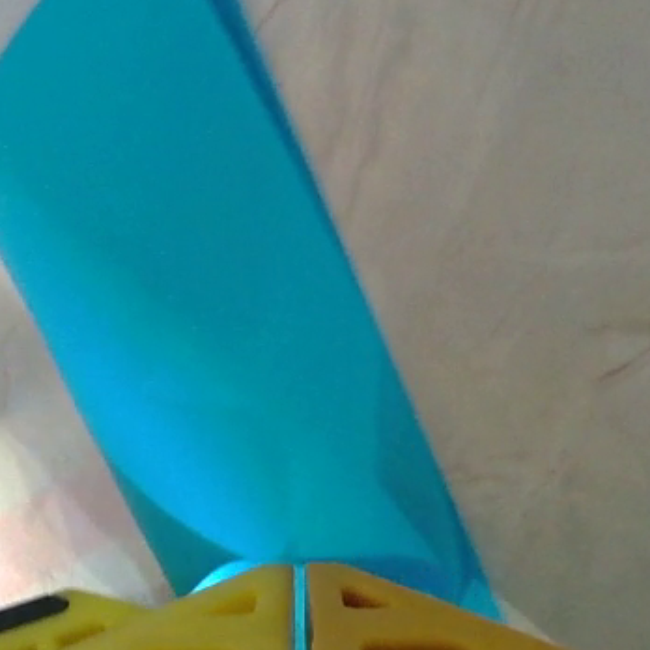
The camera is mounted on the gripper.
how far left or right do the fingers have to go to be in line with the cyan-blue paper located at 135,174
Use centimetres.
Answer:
left by 2.5 centimetres
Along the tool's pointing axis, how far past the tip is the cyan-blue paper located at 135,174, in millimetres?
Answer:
45 millimetres
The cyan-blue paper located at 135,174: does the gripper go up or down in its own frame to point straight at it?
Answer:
up
